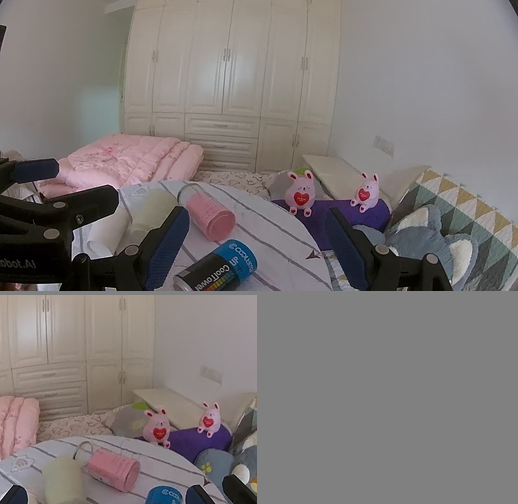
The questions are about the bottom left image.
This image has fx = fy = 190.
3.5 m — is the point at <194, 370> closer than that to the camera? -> yes
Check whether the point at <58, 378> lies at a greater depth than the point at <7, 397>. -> yes
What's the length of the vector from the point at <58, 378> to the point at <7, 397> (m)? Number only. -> 0.62
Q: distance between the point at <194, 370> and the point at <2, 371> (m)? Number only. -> 1.84
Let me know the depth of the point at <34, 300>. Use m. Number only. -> 1.57
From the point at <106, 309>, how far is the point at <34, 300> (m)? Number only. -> 0.75
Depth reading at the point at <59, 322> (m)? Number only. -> 1.75
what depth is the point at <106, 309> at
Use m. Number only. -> 1.88
